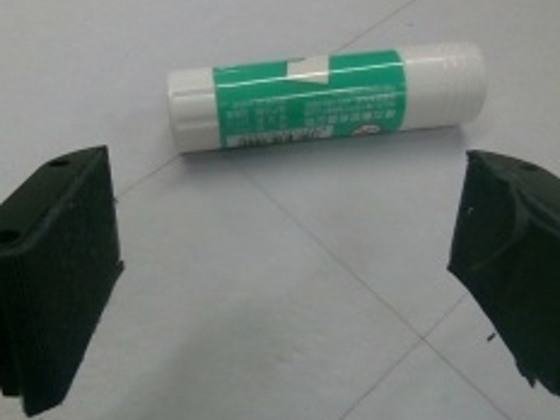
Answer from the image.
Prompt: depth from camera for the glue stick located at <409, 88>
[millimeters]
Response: I'd estimate 158 mm.

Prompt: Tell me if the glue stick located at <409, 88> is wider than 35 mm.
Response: No.

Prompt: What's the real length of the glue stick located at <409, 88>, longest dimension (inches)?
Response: Looks like 4 in.

